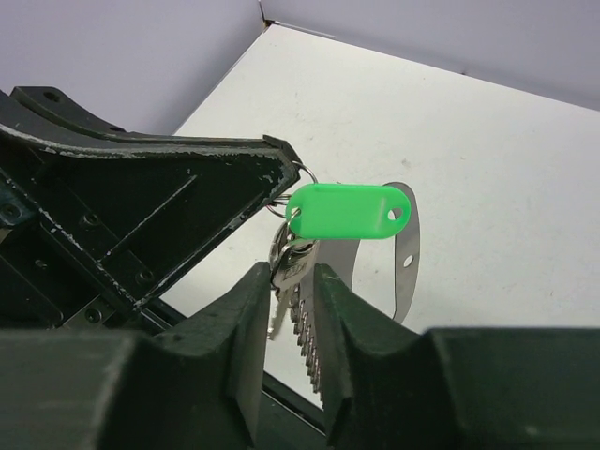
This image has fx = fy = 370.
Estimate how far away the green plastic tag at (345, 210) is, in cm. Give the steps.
True span ≈ 4.8 cm
Opposite edges: (286, 210), (410, 210)
Apparent span = 410 - 286 = 124 px
Depth = focal length · true span / apparent span = 370 · 4.8 / 124 = 14.3 cm
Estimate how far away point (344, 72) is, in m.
0.832
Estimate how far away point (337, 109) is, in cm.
78.2
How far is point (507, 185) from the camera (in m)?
0.638
